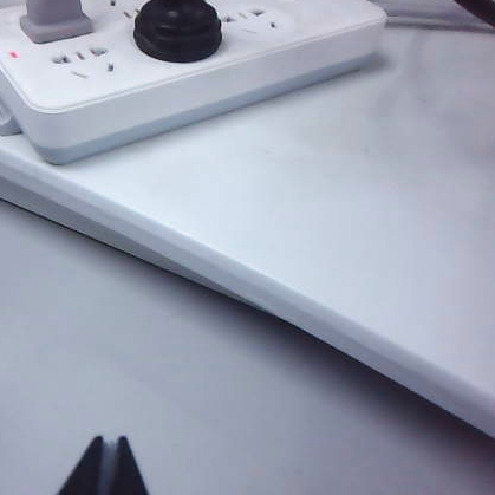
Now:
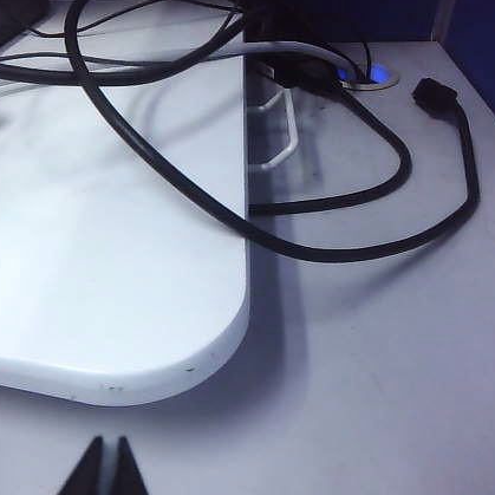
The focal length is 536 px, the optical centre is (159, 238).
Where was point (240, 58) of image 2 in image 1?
out of view
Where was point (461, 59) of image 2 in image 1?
out of view
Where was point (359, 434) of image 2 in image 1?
out of view
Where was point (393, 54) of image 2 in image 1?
out of view
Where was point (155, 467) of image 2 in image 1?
out of view
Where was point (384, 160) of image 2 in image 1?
out of view
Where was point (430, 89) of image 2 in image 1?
out of view
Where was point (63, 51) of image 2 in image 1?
out of view
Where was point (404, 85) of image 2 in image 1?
out of view
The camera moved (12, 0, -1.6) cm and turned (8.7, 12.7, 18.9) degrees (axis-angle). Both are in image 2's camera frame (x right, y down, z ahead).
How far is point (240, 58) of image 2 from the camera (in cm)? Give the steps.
Same point in image 1: out of view, so can't triangulate
Depth ≈ 38.7 cm
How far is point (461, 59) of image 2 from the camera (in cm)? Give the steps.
Same point in image 1: out of view, so can't triangulate
Depth ≈ 49.2 cm
